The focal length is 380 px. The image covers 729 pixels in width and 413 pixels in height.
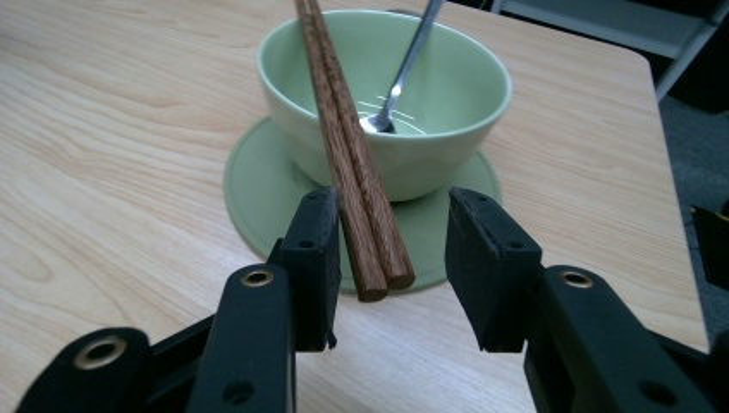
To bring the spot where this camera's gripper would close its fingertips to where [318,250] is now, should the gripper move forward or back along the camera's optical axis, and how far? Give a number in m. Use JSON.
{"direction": "back", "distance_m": 0.039}

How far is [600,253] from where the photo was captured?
203mm

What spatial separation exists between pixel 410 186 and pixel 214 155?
0.13 meters

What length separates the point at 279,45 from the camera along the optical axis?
189 millimetres

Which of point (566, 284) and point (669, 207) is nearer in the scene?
point (566, 284)

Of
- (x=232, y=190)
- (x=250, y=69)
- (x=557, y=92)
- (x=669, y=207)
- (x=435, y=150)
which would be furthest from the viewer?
(x=557, y=92)

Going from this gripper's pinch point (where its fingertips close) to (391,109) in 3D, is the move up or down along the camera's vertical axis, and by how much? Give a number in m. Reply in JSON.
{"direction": "up", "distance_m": 0.061}

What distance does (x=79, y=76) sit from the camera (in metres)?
0.27

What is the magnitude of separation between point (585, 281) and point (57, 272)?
20.1 cm

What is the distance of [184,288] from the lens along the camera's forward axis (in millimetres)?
165

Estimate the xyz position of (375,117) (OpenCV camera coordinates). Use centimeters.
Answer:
(0.7, -4.9, 20.9)

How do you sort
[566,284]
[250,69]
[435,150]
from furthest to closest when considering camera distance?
[250,69], [435,150], [566,284]

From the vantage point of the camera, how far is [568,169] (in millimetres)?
250

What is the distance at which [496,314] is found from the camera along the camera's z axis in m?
0.07

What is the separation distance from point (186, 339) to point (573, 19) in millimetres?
1902

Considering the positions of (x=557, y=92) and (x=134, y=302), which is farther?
(x=557, y=92)

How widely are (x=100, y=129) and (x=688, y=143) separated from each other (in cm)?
194.1

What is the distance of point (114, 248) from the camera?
17.5 centimetres

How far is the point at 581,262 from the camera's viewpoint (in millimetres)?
197

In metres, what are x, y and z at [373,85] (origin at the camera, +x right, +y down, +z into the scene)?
(0.006, -0.076, 0.236)

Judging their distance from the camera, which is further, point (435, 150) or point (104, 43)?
point (104, 43)

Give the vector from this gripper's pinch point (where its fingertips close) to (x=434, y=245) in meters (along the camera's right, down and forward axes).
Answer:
(0.027, 0.013, 0.077)

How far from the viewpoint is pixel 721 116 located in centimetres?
166.7

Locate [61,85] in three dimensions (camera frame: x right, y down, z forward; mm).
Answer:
(-210, -84, 258)

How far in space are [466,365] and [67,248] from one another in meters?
0.19

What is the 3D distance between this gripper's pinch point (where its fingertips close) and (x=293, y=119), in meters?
0.07

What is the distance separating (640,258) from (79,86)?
0.37 metres
